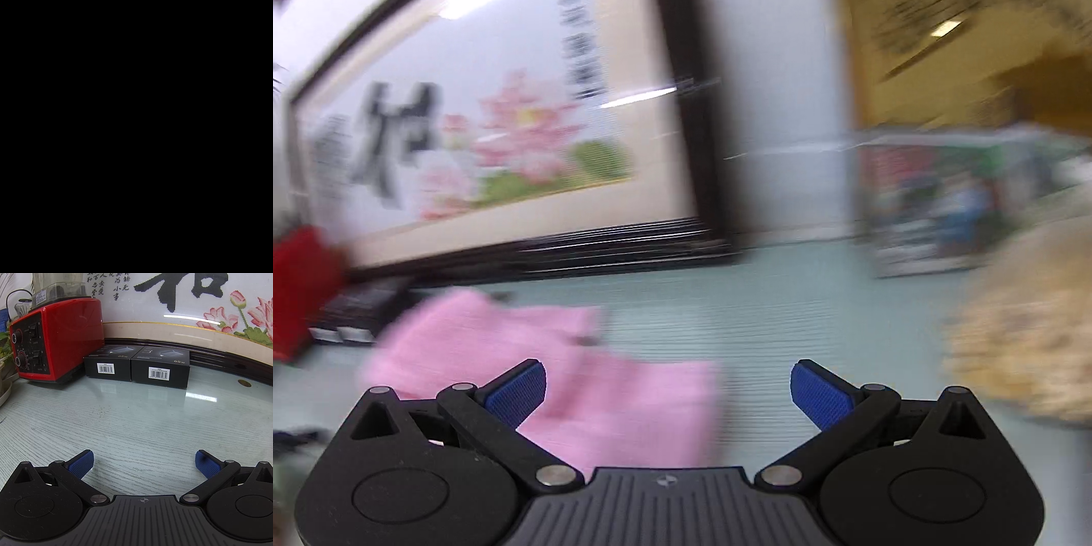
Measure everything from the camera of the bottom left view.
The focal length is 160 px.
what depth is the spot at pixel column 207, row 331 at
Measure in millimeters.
316 mm
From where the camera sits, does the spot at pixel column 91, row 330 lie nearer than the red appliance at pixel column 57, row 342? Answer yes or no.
no
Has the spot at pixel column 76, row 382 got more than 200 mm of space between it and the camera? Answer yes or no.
yes
